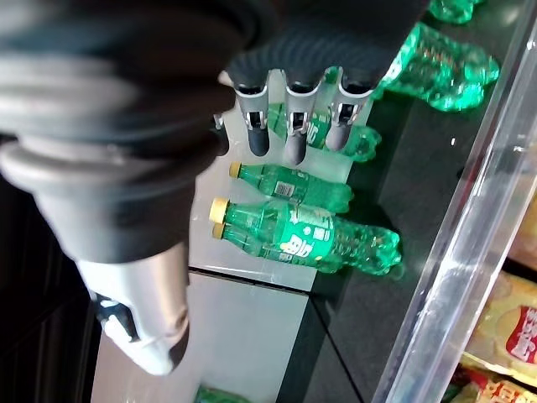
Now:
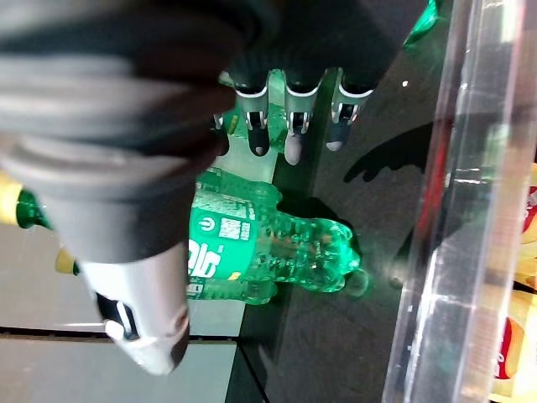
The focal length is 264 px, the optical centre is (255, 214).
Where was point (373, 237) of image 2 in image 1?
[412, 245]
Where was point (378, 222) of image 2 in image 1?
[418, 234]
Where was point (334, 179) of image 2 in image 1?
[395, 194]
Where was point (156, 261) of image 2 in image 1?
on the gripper
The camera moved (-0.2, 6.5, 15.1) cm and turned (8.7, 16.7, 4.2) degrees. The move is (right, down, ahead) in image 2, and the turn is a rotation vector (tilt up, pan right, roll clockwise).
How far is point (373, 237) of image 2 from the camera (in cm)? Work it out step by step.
Match in image 1: (412, 245)
Lens distortion: small
With the camera's turn undone = (412, 245) rotated by (-8.7, -16.7, -4.2) degrees = (326, 273)
Shift in x = 326 − 373 = -47 px
Pixels from centre = 326 − 255 = 71 px
Depth = (focal length × move right − pixels from centre × move ahead) / shift = (264 × (-0.2) − 71 × 15.1) / (-47) = (-52.8 − 1072.1) / (-47) = -1124.9 / (-47) = 23.9 cm
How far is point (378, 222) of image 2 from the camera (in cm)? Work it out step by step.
Match in image 1: (418, 234)
Lens distortion: small
With the camera's turn undone = (418, 234) rotated by (-8.7, -16.7, -4.2) degrees = (330, 262)
Shift in x = 330 − 378 = -48 px
Pixels from centre = 330 − 255 = 75 px
Depth = (focal length × move right − pixels from centre × move ahead) / shift = (264 × (-0.2) − 75 × 15.1) / (-48) = (-52.8 − 1132.5) / (-48) = -1185.3 / (-48) = 24.7 cm
